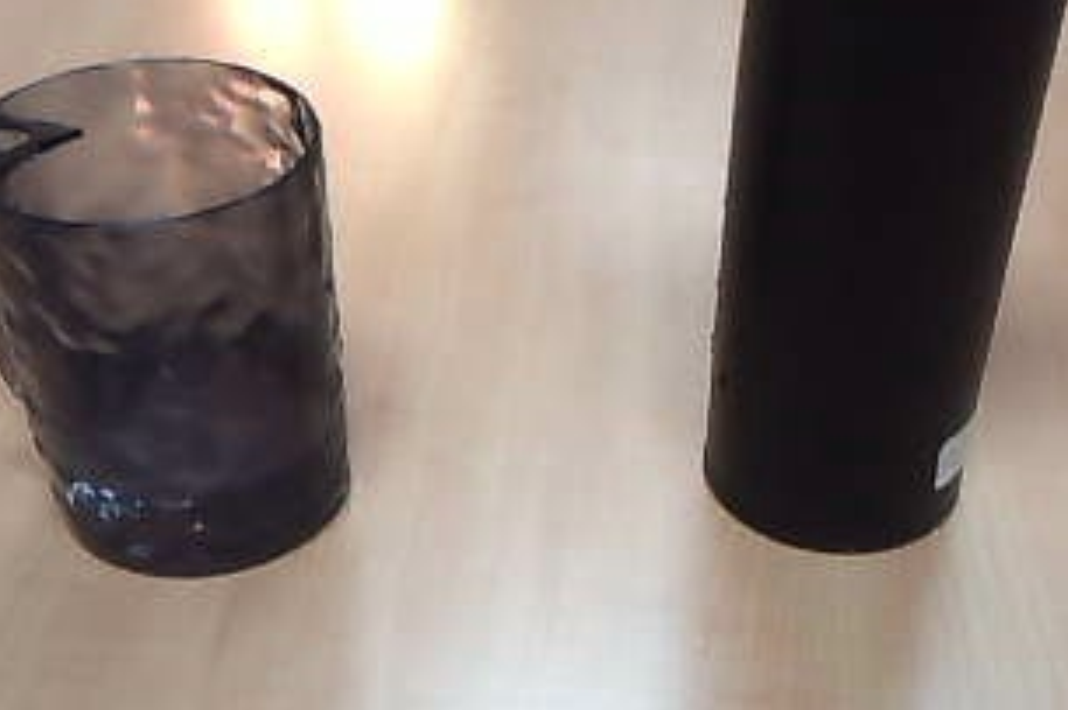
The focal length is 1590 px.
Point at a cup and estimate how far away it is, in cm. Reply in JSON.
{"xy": [166, 316], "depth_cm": 32.6}
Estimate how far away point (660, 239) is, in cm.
49.0
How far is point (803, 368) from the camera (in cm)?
35.1
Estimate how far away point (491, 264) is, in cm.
48.1
